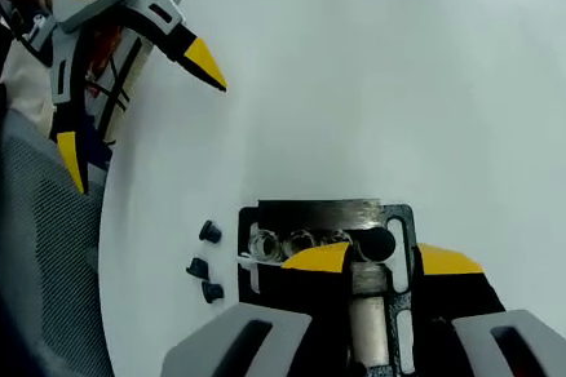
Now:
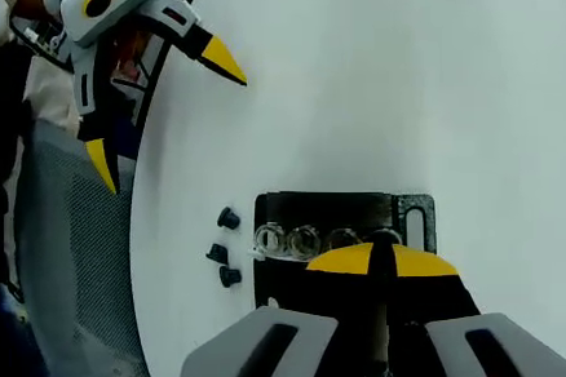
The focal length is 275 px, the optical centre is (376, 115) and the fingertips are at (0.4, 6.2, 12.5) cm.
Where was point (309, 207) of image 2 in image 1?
[298, 214]
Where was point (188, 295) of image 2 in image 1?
[165, 311]
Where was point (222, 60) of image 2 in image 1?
[204, 62]
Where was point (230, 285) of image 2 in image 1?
[212, 300]
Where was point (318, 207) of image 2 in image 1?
[306, 214]
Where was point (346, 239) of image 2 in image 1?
[336, 240]
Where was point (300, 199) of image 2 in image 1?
[288, 206]
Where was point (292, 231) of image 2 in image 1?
[287, 236]
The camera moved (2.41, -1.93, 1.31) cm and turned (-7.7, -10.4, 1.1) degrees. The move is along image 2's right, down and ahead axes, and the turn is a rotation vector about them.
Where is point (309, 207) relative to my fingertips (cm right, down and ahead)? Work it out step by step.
In image 1: (298, 214)
Lens distortion: small
Corrected for the turn = (298, 214) rotated by (7.7, 10.4, -1.1) degrees = (353, 172)
Parallax in x = 353 - 309 = 44 px
Pixels from centre = 353 - 376 = -23 px
Depth = (focal length × move right - pixels from centre × move ahead) / parallax = (275 × 2.41 - (-23) × 1.31) / 44 = (662.75 - (-30.13)) / 44 = 692.88 / 44 = 15.7 cm
Right of the camera ≈ -4.1 cm
Down from the camera ≈ 5.6 cm
Offset = (right, down, depth) - fingertips = (-4.1, 5.6, 15.7) - (0.4, 6.2, 12.5) = (-4.5, -0.6, 3.2) cm
Between the fingers? no
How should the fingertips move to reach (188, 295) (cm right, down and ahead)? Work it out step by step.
In image 1: (165, 311)
Lens distortion: too large to triangulate
Estimated depth ≈ 16.7 cm
Right of the camera ≈ -17.4 cm
Down from the camera ≈ 16.6 cm
Offset = (right, down, depth) - fingertips = (-17.4, 16.6, 16.7) - (0.4, 6.2, 12.5) = (-17.8, 10.4, 4.2) cm
Between the fingers? no
